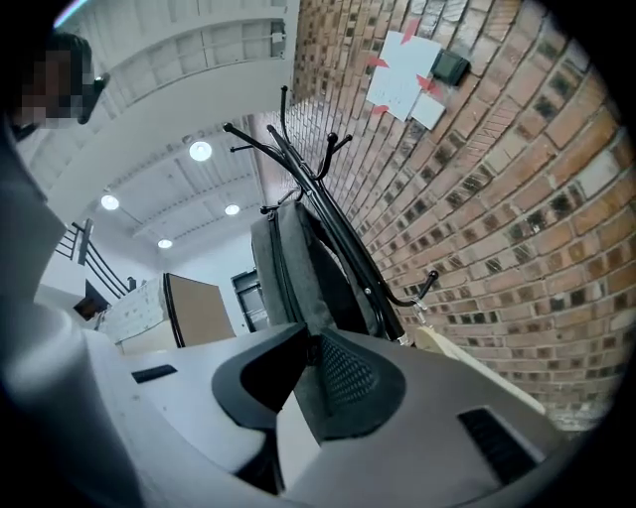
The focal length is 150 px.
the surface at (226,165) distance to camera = 12.3 ft
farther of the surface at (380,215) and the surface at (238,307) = the surface at (238,307)
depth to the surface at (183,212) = 13.8 ft
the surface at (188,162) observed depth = 9.8 ft
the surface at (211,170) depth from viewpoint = 11.9 ft
